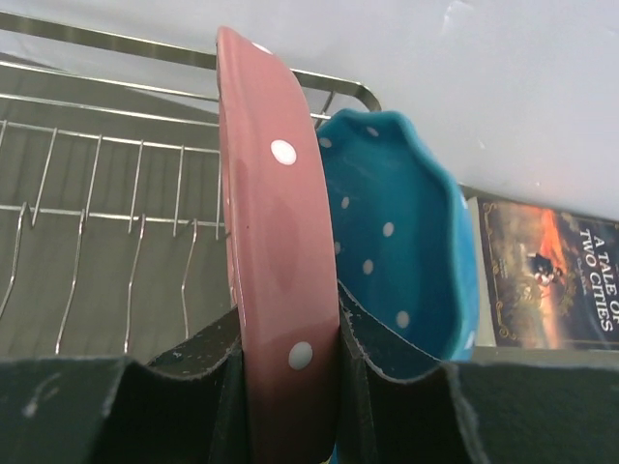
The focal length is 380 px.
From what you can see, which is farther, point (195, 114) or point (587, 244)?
point (587, 244)

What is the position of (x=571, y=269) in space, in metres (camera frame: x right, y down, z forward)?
(0.270, 0.035, 0.387)

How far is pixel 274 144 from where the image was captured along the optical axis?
9.6 centimetres

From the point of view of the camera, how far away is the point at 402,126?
0.581ft

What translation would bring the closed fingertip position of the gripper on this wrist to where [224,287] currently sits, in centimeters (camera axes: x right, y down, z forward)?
(-6.2, 2.1, 14.8)

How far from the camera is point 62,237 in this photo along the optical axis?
27.3 centimetres

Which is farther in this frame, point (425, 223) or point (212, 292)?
point (212, 292)

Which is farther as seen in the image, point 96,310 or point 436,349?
point 96,310

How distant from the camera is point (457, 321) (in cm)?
13.6

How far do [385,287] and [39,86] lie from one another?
31.1 centimetres

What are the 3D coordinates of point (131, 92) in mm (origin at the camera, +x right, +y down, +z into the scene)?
(-150, -120, 317)

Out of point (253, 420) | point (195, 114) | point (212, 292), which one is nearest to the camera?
point (253, 420)

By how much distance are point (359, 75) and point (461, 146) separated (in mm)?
125

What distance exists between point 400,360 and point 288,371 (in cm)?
2.7

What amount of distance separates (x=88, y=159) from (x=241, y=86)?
9.89 inches

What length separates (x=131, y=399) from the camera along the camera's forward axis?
0.034m

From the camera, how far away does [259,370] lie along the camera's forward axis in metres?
0.084

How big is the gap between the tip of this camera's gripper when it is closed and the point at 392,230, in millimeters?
54

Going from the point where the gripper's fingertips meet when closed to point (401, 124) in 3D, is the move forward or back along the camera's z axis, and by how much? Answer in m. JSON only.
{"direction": "forward", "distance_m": 0.029}

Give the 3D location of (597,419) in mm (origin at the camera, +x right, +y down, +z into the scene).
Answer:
(24, 15, 31)

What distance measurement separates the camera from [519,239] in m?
0.379

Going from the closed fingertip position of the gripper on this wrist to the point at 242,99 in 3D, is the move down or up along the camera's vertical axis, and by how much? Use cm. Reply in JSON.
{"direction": "up", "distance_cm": 5.4}

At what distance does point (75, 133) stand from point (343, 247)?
237 millimetres

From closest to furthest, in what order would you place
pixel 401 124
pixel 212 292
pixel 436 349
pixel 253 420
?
1. pixel 253 420
2. pixel 436 349
3. pixel 401 124
4. pixel 212 292

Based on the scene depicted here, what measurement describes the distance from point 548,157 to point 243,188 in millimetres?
346

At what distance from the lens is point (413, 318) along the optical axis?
155 mm

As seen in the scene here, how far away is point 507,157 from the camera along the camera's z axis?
0.346 metres
